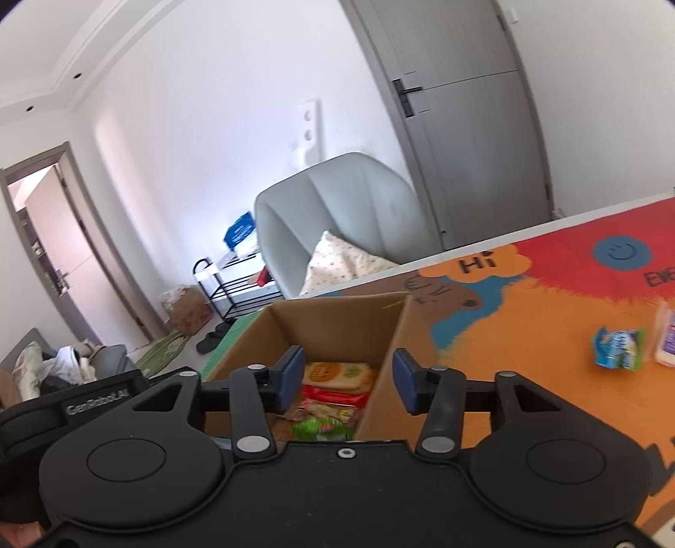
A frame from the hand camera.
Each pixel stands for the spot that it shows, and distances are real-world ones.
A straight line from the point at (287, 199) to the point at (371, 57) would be 46 inches long.
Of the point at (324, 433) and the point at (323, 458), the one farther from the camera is the point at (324, 433).
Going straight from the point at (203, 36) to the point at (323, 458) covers 87 inches.
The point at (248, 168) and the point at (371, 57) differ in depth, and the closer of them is the point at (371, 57).
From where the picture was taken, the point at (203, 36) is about 54 inches away.
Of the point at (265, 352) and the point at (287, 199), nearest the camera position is the point at (265, 352).
